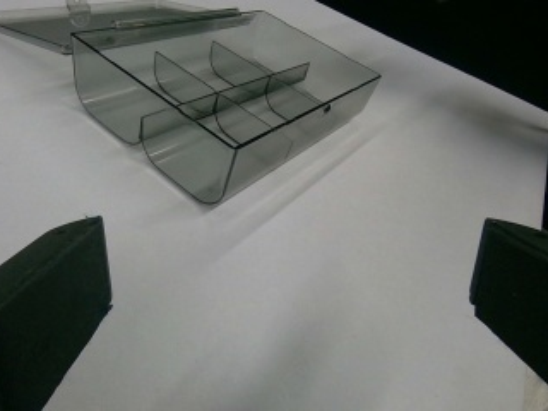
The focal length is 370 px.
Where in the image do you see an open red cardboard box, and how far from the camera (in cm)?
not visible
